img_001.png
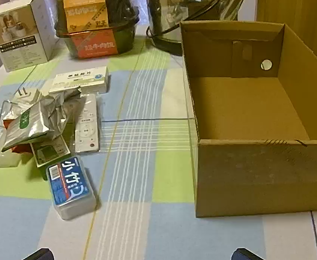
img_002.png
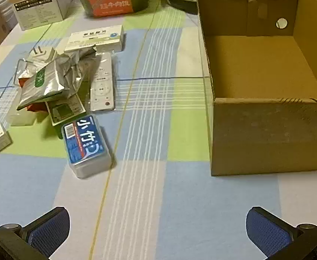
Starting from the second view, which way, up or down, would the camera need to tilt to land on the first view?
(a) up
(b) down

a

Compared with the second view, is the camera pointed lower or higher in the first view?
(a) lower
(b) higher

b

